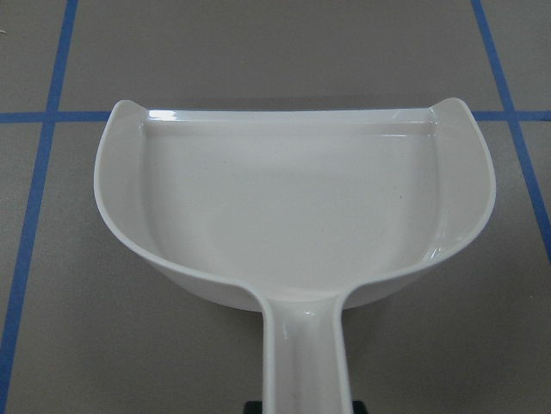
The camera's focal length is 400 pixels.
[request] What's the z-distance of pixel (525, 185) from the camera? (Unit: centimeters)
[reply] About 32.9 cm.
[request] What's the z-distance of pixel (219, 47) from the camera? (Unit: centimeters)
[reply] About 36.5 cm.
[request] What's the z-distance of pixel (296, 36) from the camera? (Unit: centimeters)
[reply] About 37.4 cm.
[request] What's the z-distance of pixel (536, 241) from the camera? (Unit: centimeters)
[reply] About 31.1 cm.
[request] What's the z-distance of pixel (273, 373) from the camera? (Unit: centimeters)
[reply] About 13.7 cm.
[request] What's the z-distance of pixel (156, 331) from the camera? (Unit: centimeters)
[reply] About 27.3 cm.
